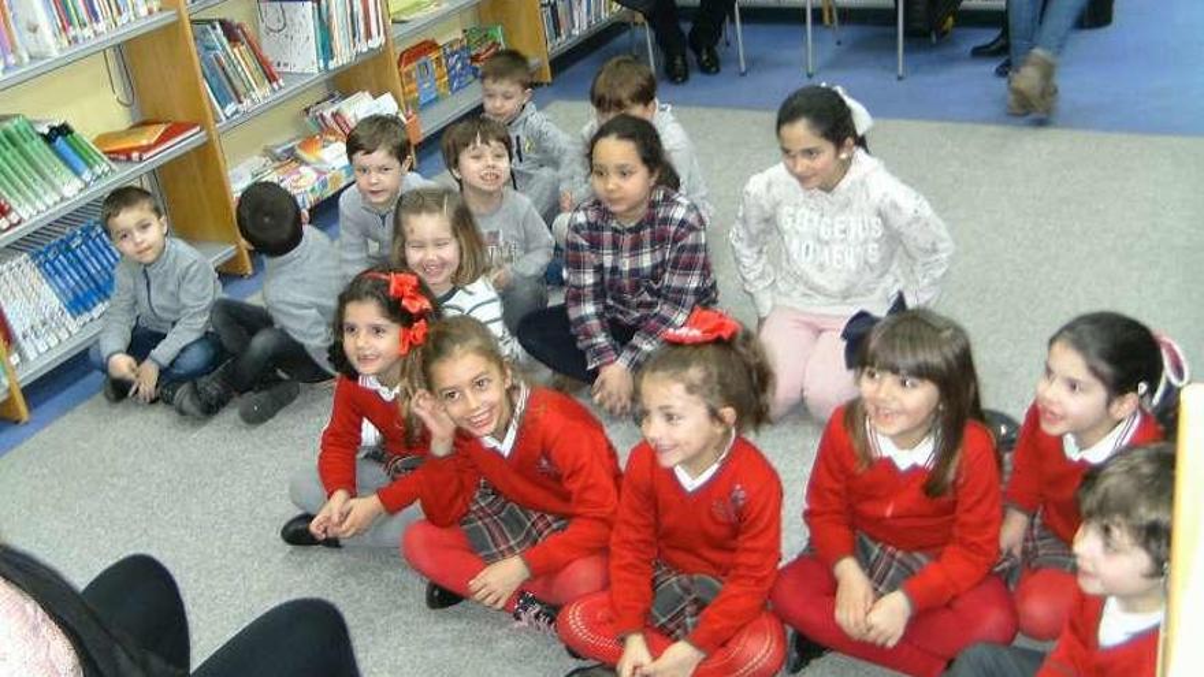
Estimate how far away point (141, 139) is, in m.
3.664
